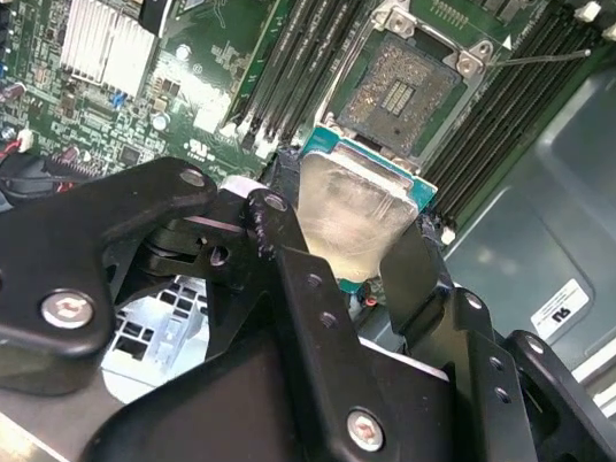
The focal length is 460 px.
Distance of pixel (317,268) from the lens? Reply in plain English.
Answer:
From the viewpoint of this photo, pixel (317,268) is 9.1cm away.
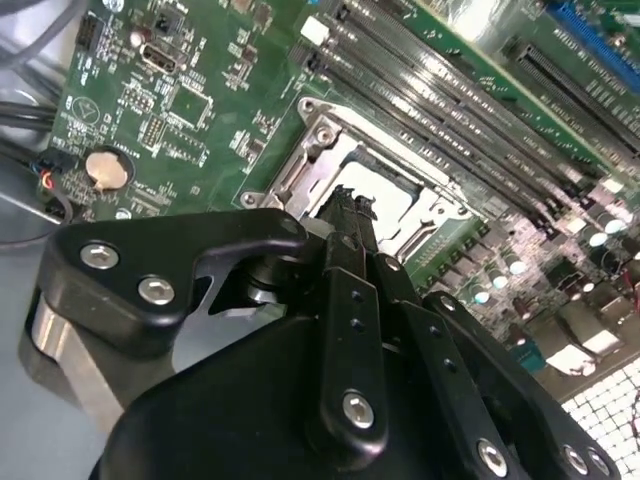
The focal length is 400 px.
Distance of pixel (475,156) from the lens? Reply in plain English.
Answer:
From the viewpoint of this photo, pixel (475,156) is 18.7cm away.
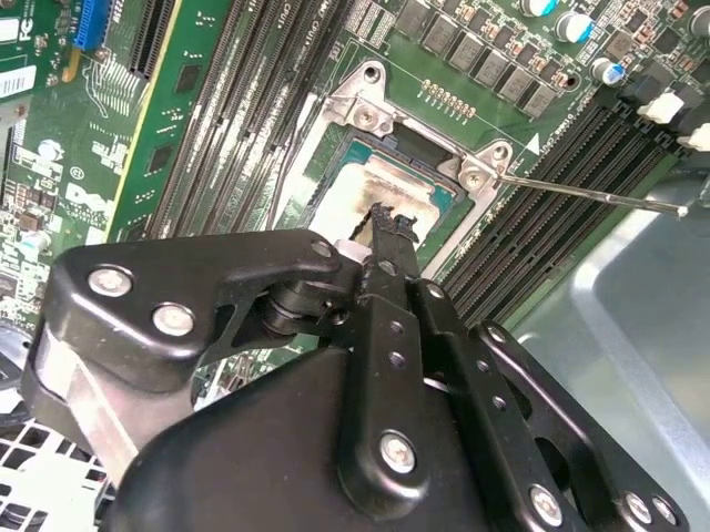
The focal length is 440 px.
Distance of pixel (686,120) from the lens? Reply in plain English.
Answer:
From the viewpoint of this photo, pixel (686,120) is 14.4cm away.
